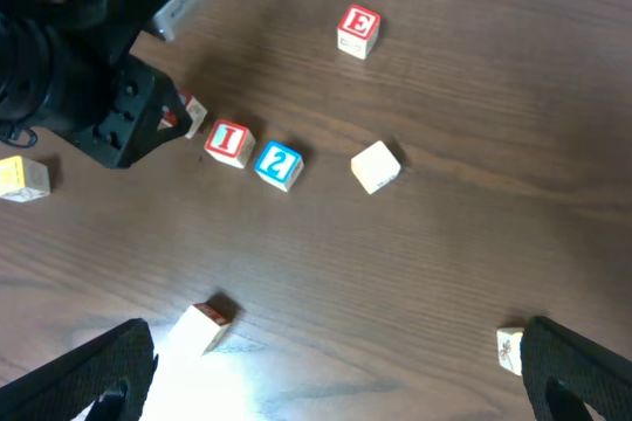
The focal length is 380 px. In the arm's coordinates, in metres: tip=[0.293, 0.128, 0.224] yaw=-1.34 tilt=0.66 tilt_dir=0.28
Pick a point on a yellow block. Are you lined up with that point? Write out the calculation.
Yellow block: pixel (18, 179)
Going straight down, the gripper lands at: (342, 312)
Offset right in the image ≈ -0.278 m
Offset up in the image ≈ 0.107 m
Image right, in the arm's axes = (cos(yaw), sin(yaw)) = (cos(-1.34), sin(-1.34)) = (0.229, -0.973)
Image up, in the arm's axes = (-sin(yaw), cos(yaw)) = (0.973, 0.229)
Move = offset right × image right + offset up × image up = -0.278 × (0.229, -0.973) + 0.107 × (0.973, 0.229) = (0.040, 0.295) m
Goal = tip + move = (0.293, 0.128) + (0.040, 0.295) = (0.333, 0.423) m
Length of the move = √(0.040² + 0.295²) = 0.298 m
Lined up (within 0.02 m)? 0.298 ≥ 0.02, so no
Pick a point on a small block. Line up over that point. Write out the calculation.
Small block: pixel (509, 350)
Going straight down, the gripper lands at: (342, 312)
Offset right in the image ≈ 0.128 m
Offset up in the image ≈ -0.026 m
Image right, in the arm's axes = (cos(yaw), sin(yaw)) = (cos(-1.34), sin(-1.34)) = (0.229, -0.973)
Image up, in the arm's axes = (-sin(yaw), cos(yaw)) = (0.973, 0.229)
Move = offset right × image right + offset up × image up = 0.128 × (0.229, -0.973) + (-0.026) × (0.973, 0.229) = (0.004, -0.130) m
Goal = tip + move = (0.293, 0.128) + (0.004, -0.130) = (0.297, -0.002) m
Length of the move = √(0.004² + (-0.130)²) = 0.130 m
Lined up to begin with (within 0.02 m)? 0.130 ≥ 0.02, so no
